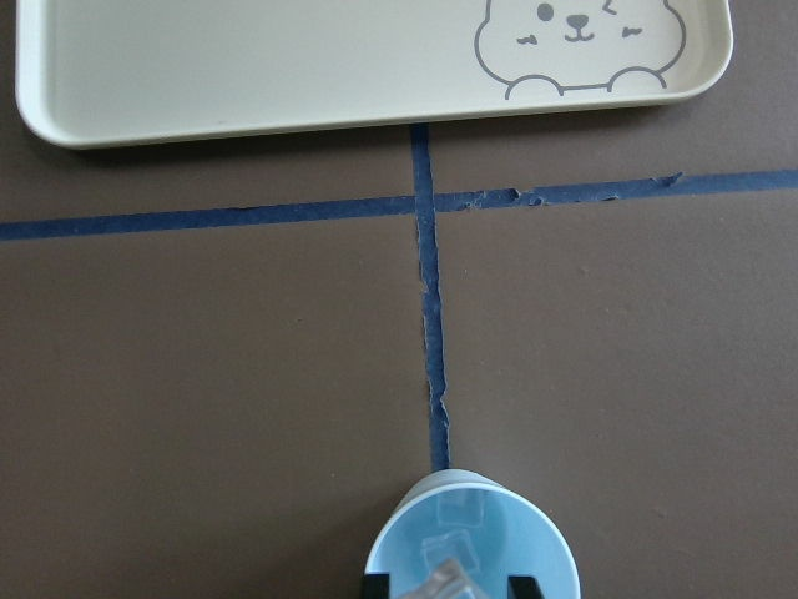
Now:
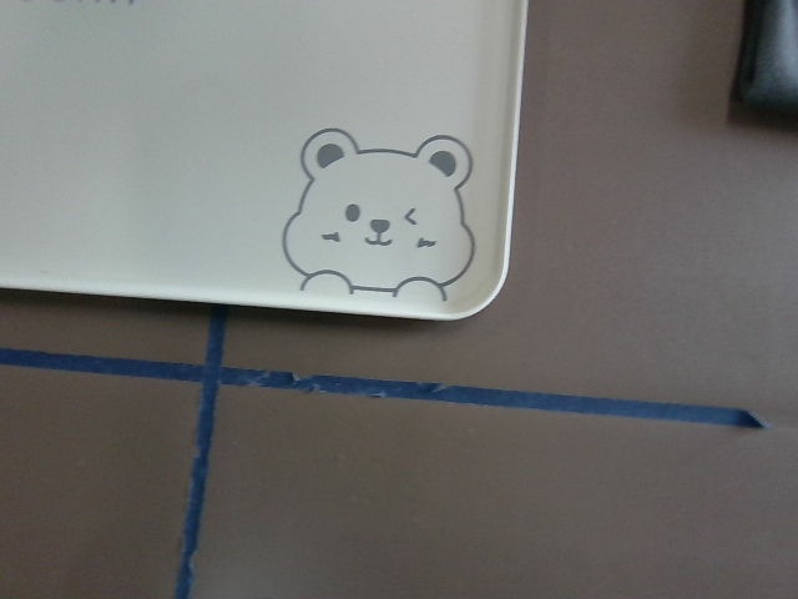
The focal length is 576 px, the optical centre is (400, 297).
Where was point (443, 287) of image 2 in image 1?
[660, 74]
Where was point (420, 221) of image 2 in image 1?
[620, 10]
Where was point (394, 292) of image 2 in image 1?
[608, 87]
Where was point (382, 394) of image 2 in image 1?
[616, 197]
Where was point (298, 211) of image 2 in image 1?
[486, 18]
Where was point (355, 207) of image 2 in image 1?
[547, 6]
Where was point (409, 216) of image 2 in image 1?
[607, 7]
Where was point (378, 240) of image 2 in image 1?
[579, 36]
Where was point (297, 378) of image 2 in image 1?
[519, 194]
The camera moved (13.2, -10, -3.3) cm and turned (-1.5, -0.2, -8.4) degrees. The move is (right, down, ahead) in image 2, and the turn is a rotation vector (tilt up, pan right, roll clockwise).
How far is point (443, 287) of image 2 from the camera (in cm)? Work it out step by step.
Match in image 1: (660, 74)
Lens distortion: small
With the camera's turn undone = (660, 74) rotated by (1.5, 0.2, 8.4) degrees = (696, 97)
Shift in x = 696 - 443 = 253 px
Pixels from centre = 696 - 400 = 296 px
Depth = (focal length * move right - pixels from centre * move ahead) / shift = (576 * 13.2 - 296 * (-3.3)) / 253 = (7603.2 - (-976.8)) / 253 = 8580 / 253 = 33.9 cm
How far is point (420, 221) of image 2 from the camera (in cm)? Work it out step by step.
Match in image 1: (620, 10)
Lens distortion: small
With the camera's turn undone = (620, 10) rotated by (1.5, 0.2, 8.4) degrees = (666, 27)
Shift in x = 666 - 420 = 246 px
Pixels from centre = 666 - 400 = 266 px
Depth = (focal length * move right - pixels from centre * move ahead) / shift = (576 * 13.2 - 266 * (-3.3)) / 246 = (7603.2 - (-877.8)) / 246 = 8481 / 246 = 34.5 cm
